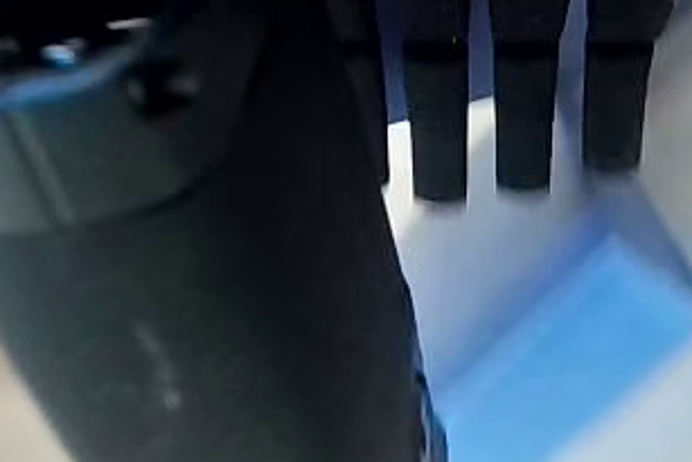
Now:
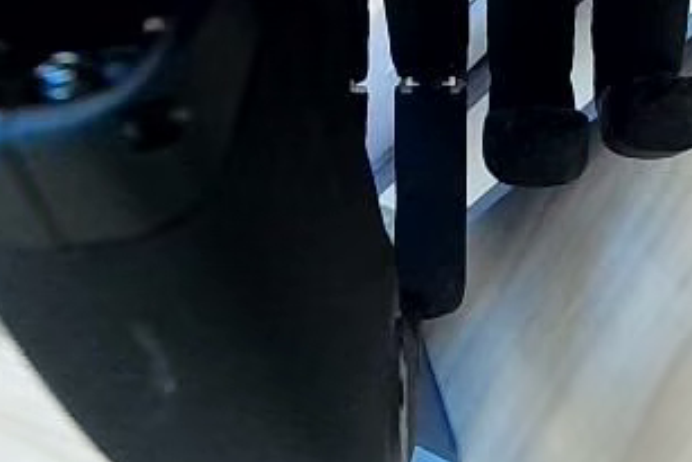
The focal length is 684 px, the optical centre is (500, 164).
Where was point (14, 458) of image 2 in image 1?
hidden
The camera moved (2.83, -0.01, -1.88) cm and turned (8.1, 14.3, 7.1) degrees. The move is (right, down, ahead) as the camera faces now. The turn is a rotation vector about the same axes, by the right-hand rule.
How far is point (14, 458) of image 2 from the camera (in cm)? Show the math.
Match in image 1: hidden, so can't triangulate
Depth ~ 35.5 cm
